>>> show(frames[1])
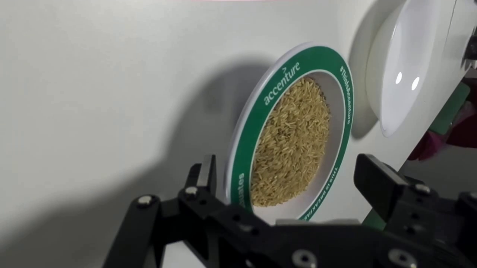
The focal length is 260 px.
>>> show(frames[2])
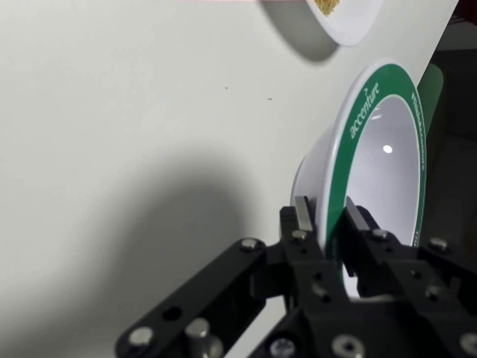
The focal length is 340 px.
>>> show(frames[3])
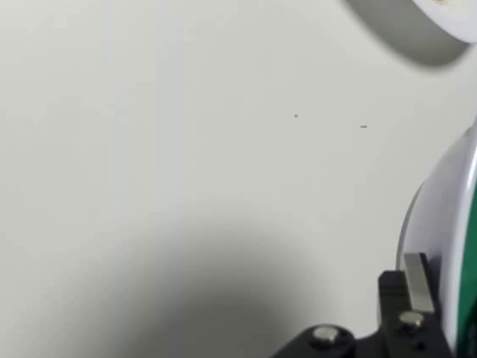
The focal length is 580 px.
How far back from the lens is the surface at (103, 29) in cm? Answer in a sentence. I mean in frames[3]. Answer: From the lens, the surface at (103, 29) is about 31.0cm away.
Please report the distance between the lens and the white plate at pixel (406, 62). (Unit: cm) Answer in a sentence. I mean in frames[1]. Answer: The white plate at pixel (406, 62) sits 43.5cm from the camera.
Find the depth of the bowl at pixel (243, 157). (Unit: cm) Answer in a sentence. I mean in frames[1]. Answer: Seen from the camera, the bowl at pixel (243, 157) lies at a depth of 14.9cm.
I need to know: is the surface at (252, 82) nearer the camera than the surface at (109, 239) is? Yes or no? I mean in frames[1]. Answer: No
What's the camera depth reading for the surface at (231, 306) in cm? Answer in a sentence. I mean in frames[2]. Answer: From where the picture was taken, the surface at (231, 306) is about 10.3cm away.
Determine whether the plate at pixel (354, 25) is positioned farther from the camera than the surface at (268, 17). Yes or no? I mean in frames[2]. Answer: Yes
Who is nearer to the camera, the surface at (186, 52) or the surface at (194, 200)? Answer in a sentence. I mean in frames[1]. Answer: Comparing how far the surface at (186, 52) and the surface at (194, 200) are from the camera, the nearer is the surface at (194, 200).
